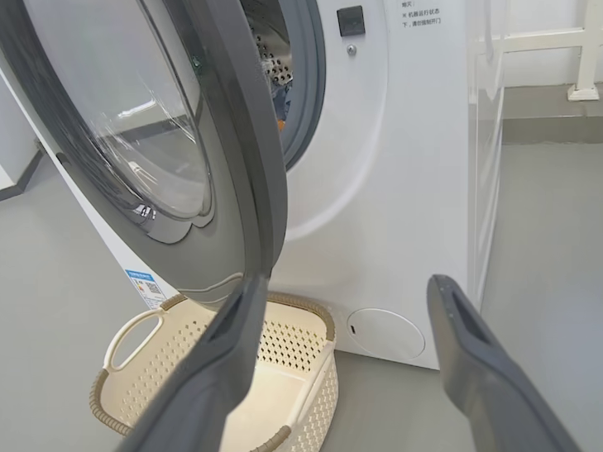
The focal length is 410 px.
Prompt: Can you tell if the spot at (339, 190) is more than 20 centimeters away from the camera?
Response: Yes

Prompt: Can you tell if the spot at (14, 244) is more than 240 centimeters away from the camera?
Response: No

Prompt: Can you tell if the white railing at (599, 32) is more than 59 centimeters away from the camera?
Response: Yes

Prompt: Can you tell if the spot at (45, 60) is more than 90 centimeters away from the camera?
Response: No

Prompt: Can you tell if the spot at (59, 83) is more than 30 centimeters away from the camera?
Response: Yes

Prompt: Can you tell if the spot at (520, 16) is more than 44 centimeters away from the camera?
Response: Yes

